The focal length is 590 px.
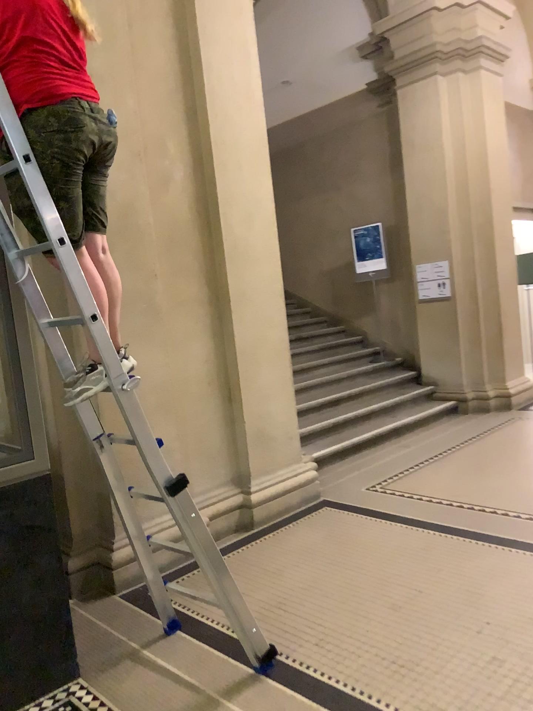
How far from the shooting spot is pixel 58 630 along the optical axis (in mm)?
2572

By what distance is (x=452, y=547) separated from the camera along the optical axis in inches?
136

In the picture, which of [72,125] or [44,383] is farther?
[44,383]

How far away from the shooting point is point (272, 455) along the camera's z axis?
4.41 metres

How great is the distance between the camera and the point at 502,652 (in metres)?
2.43

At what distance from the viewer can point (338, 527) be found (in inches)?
155

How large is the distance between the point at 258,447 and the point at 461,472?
5.49 ft

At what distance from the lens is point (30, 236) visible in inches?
85.4

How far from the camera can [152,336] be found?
3.70 metres

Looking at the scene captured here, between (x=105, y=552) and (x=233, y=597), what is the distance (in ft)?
4.66

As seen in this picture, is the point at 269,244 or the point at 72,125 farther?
the point at 269,244

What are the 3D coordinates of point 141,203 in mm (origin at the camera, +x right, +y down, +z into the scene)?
(-795, -951, 3729)

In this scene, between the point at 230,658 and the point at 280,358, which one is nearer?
the point at 230,658

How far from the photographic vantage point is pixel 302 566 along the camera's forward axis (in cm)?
342

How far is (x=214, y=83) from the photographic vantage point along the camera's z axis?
13.4 feet

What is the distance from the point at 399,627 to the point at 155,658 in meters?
1.11

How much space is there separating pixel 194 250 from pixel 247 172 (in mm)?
696

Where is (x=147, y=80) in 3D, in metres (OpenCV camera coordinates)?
(-0.77, -1.74, 3.77)

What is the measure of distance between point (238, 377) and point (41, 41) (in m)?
2.63

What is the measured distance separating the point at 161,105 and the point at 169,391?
1.87 metres

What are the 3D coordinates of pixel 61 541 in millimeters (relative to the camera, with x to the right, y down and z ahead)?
(-904, 824, 2586)

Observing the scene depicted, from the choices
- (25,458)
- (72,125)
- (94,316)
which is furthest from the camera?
(25,458)

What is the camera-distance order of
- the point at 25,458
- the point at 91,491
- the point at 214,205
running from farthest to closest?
1. the point at 214,205
2. the point at 91,491
3. the point at 25,458
